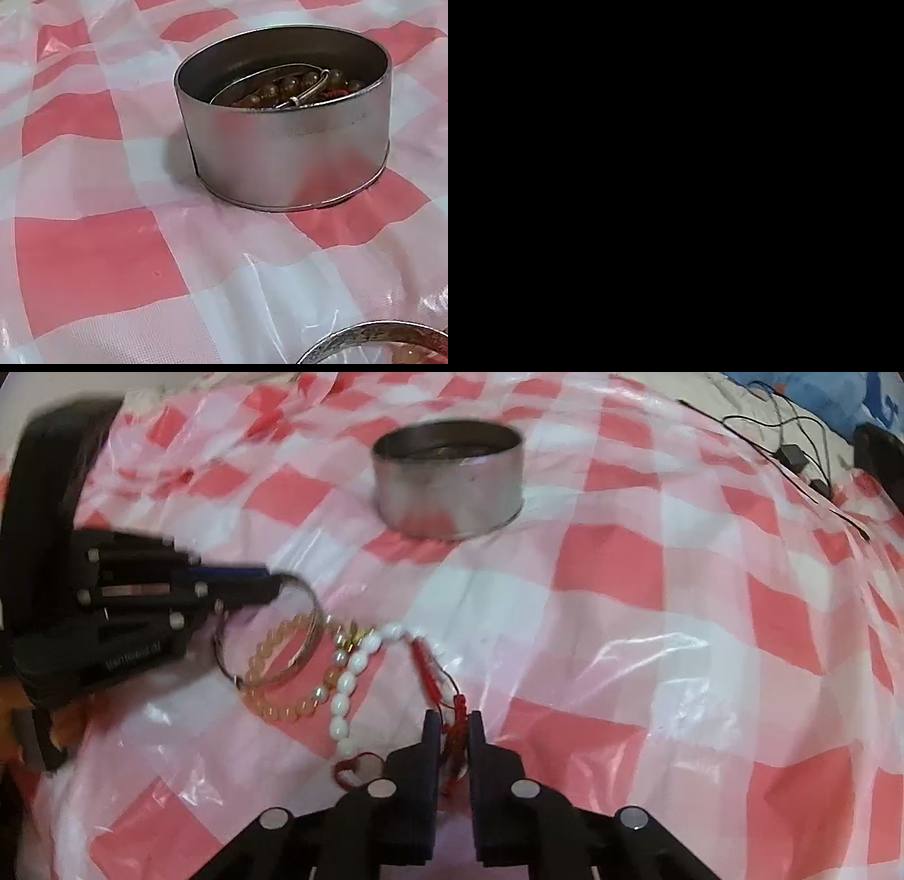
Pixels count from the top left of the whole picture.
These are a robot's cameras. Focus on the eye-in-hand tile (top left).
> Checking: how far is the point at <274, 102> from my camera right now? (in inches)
Around 8 inches
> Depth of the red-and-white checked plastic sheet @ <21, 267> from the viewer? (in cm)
Around 14 centimetres
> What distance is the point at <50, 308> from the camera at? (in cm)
Around 13 centimetres
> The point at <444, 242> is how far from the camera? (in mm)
Around 145 millimetres
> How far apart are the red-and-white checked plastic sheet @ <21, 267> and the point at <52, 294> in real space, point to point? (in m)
Around 0.02 metres
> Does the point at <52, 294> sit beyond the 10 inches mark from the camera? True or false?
False
